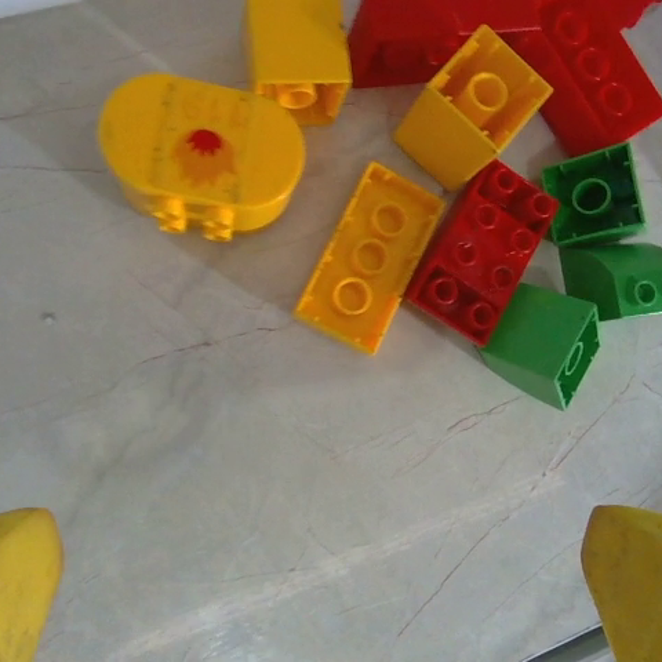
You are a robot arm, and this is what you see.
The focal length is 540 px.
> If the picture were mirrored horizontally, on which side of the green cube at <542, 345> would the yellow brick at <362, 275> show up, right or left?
right
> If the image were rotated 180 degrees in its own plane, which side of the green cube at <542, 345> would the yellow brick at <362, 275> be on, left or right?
right
